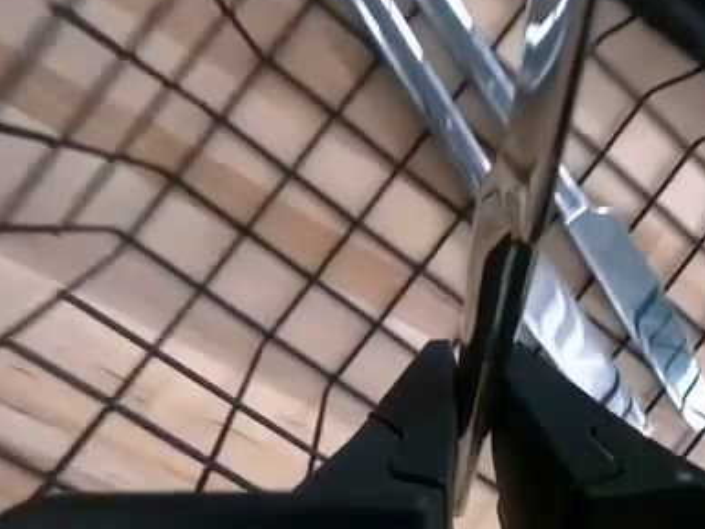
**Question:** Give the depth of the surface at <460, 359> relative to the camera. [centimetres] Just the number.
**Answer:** 8.9

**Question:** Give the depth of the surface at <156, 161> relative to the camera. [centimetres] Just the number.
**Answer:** 19.7

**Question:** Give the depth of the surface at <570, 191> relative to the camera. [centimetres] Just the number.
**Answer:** 20.8

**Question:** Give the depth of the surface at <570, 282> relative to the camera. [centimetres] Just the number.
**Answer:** 21.9

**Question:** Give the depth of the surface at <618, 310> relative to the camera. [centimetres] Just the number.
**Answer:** 21.9

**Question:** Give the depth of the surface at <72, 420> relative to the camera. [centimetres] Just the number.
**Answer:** 21.1

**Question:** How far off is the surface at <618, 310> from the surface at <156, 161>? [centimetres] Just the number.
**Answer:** 17.4

